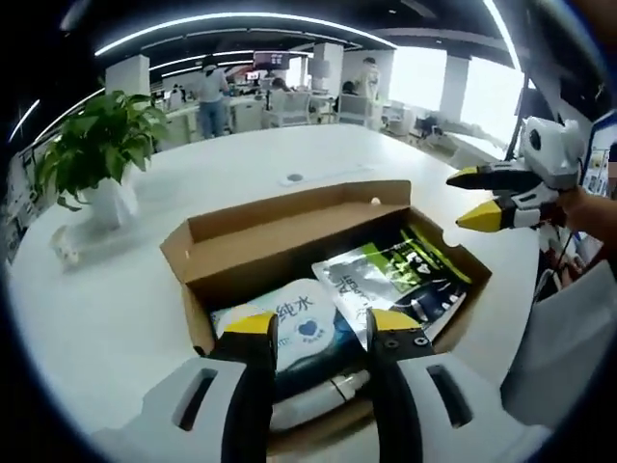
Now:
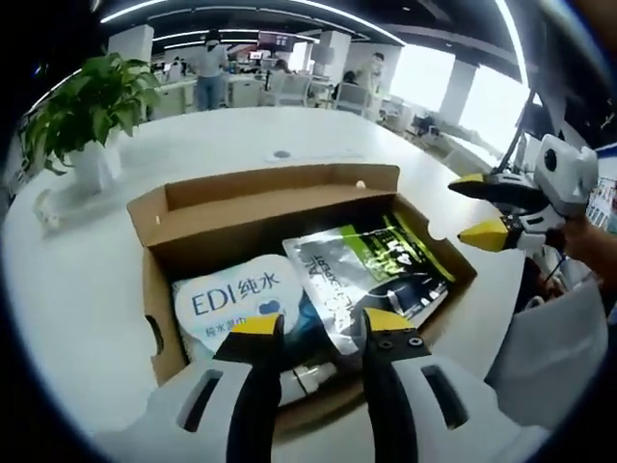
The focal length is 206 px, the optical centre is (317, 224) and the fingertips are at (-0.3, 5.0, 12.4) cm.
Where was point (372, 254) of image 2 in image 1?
[394, 267]
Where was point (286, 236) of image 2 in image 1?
[315, 260]
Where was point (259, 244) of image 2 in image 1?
[290, 270]
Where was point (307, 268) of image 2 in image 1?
[337, 288]
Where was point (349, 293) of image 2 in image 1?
[377, 306]
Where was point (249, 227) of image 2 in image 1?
[280, 256]
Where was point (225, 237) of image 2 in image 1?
[257, 267]
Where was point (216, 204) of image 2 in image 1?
[240, 234]
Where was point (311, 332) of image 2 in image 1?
[347, 345]
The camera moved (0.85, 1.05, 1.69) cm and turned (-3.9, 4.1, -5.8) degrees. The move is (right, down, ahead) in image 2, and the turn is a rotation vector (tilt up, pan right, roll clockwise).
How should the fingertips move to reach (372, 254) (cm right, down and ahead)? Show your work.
Match in image 1: (394, 267)
Lens distortion: small
With the camera's turn undone = (394, 267) rotated by (3.9, -4.1, 5.8) degrees = (373, 258)
Shift in y = 258 - 254 = 4 px, too small to triangulate
Estimated depth ≈ 20.0 cm
Right of the camera ≈ 5.6 cm
Down from the camera ≈ 3.0 cm
From the fingertips = (right, down, depth) - fingertips = (5.6, 3.0, 20.0) - (-0.3, 5.0, 12.4) = (5.9, -2.0, 7.6) cm
Between the fingers? no
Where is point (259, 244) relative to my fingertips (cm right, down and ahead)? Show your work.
Match in image 1: (290, 270)
Lens distortion: too large to triangulate
Estimated depth ≈ 18.8 cm
Right of the camera = (x - centre x) × depth / focal length = (259 - 317) × 18.8 / 206 = -5.3 cm
Down from the camera = (y - centre y) × depth / focal length = (244 - 224) × 18.8 / 206 = 1.8 cm
From the fingertips = (right, down, depth) - fingertips = (-5.3, 1.8, 18.8) - (-0.3, 5.0, 12.4) = (-5.0, -3.2, 6.4) cm
Between the fingers? no
